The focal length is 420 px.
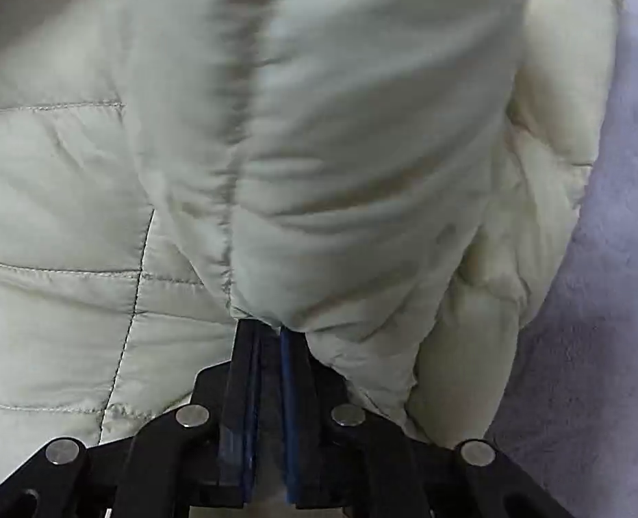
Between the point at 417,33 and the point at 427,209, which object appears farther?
the point at 427,209

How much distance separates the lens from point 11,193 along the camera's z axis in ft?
0.375

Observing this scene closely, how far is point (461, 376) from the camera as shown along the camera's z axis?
0.305 feet

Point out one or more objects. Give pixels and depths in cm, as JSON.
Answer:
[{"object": "jacket", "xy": [315, 35], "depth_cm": 4.8}]

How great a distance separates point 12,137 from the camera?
0.373 ft

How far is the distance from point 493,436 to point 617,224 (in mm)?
68

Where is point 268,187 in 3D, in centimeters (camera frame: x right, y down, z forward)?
(-0.8, -1.1, 6.5)

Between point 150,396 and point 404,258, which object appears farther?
point 150,396

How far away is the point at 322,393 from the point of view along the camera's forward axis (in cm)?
8.0

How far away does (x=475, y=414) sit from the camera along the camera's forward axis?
9.3cm

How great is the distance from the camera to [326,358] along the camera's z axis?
0.087 meters

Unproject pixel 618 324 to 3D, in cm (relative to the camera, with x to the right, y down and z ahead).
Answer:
(8.4, 1.9, 9.4)

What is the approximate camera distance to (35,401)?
0.110m

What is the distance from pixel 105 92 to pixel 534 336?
0.466ft

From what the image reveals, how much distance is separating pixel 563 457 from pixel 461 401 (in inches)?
1.82

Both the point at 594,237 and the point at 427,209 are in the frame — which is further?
the point at 594,237

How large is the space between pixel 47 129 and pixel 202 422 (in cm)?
10.6

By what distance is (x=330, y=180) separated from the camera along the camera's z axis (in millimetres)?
62
